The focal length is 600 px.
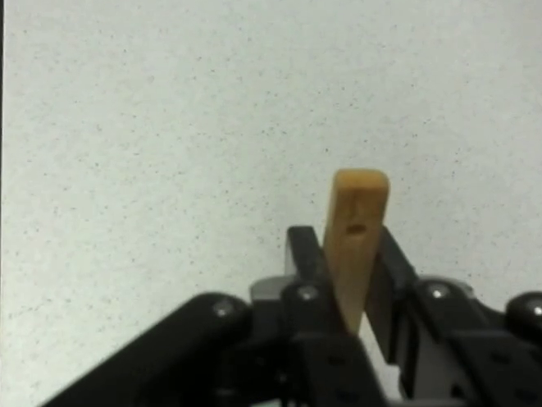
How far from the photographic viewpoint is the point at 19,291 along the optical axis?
1.266 ft

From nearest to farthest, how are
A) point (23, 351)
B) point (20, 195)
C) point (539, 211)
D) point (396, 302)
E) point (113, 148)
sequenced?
1. point (396, 302)
2. point (23, 351)
3. point (20, 195)
4. point (113, 148)
5. point (539, 211)

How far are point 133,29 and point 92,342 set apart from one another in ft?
0.88

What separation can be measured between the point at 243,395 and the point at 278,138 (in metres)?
0.37

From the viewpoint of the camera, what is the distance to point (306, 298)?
12.7cm

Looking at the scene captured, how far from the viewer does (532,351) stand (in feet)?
0.39

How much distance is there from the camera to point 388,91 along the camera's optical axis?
0.52 meters

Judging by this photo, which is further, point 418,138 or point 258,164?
point 418,138

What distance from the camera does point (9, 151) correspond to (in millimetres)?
431

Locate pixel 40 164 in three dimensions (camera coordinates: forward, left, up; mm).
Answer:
(431, 170, 29)

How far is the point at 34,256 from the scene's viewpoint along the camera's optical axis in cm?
39.9

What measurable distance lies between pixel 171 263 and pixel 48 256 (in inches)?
3.30

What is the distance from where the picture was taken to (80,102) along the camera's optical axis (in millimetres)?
462

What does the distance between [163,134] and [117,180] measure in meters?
0.05

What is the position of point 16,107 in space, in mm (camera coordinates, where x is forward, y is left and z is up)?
(449, 196, 74)

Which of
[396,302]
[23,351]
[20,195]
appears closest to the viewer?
[396,302]

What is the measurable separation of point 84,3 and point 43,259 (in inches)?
9.34

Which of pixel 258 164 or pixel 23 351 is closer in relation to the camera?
pixel 23 351

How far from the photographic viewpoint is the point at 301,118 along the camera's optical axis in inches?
19.29

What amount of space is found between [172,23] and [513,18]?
0.32 m

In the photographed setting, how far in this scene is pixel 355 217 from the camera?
5.80 inches

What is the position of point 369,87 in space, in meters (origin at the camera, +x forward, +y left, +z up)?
(0.516, -0.083, 0.099)
